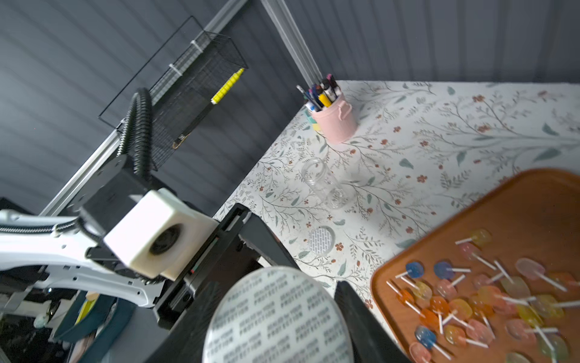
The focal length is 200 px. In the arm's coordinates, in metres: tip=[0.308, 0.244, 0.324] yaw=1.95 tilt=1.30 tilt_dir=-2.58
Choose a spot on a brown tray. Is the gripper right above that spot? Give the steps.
Brown tray: pixel (516, 206)
Going straight down, the gripper lands at: (282, 294)
Gap right in the image ≈ 0.206 m
Gap up in the image ≈ 0.148 m
Image right, in the arm's axes = (cos(yaw), sin(yaw)) = (cos(1.95), sin(1.95)) = (-0.370, 0.929)
Image up, in the arm's axes = (-sin(yaw), cos(yaw)) = (-0.929, -0.370)
Move = gap right · image right + gap up · image up = 0.206 · (-0.370, 0.929) + 0.148 · (-0.929, -0.370) = (-0.214, 0.137) m
Goal = tip + move = (0.308, 0.244) + (-0.214, 0.137) = (0.094, 0.381) m
Distance to move = √((-0.214)² + 0.137²) = 0.254 m
Lined up (within 0.02 m)? 0.254 ≥ 0.02, so no
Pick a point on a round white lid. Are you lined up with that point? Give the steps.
Round white lid: pixel (276, 320)
Going straight down, the gripper lands at: (282, 294)
Gap right in the image ≈ 0.011 m (measured parallel to the ground, though from here the point appears left of the landing spot)
Gap up in the image ≈ -0.014 m
Image right, in the arm's axes = (cos(yaw), sin(yaw)) = (cos(1.95), sin(1.95)) = (-0.370, 0.929)
Image up, in the arm's axes = (-sin(yaw), cos(yaw)) = (-0.929, -0.370)
Move = gap right · image right + gap up · image up = 0.011 · (-0.370, 0.929) + (-0.014) · (-0.929, -0.370) = (0.009, 0.015) m
Goal = tip + move = (0.308, 0.244) + (0.009, 0.015) = (0.317, 0.259) m
Distance to move = √(0.009² + 0.015²) = 0.017 m
Lined up (within 0.02 m)? 0.017 < 0.02, so yes
